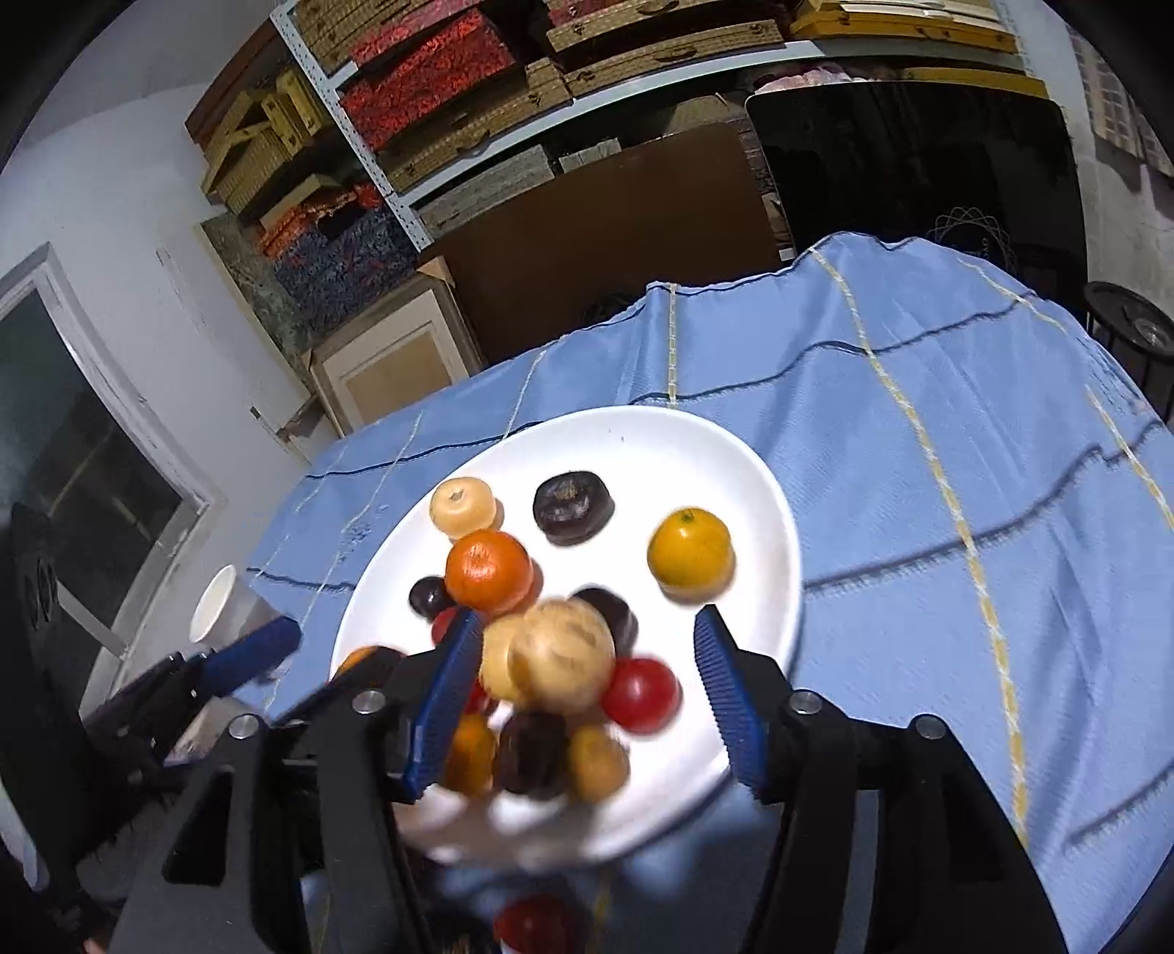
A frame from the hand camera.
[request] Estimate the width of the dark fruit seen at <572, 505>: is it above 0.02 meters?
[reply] yep
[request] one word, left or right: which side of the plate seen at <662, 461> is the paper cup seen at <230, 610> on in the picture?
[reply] left
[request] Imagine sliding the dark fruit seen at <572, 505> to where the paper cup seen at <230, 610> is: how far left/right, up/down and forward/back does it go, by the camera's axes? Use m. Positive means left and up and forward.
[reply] (0.260, -0.080, 0.012)
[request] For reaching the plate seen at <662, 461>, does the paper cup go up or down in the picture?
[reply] up
